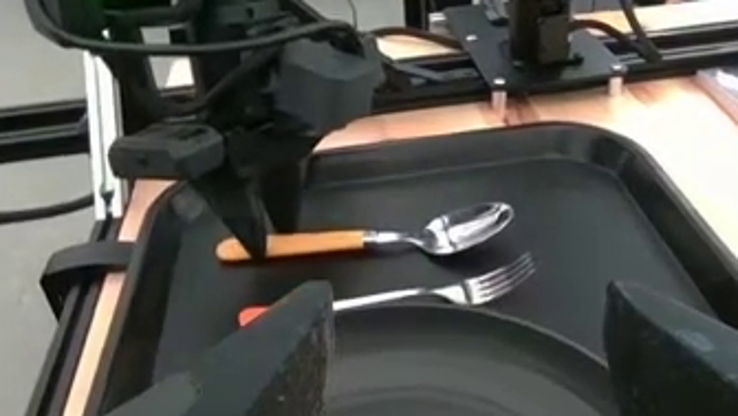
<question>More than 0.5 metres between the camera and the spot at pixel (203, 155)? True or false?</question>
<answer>false</answer>
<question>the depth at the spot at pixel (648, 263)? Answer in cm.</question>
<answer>Depth: 43.4 centimetres.</answer>
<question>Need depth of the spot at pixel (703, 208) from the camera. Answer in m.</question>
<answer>Depth: 0.476 metres.</answer>
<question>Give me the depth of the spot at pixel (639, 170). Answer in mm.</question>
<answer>Around 494 millimetres.</answer>
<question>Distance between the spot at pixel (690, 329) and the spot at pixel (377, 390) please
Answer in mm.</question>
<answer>It's about 291 millimetres.</answer>
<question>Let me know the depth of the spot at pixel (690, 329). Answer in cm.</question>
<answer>That's 8.4 centimetres.</answer>
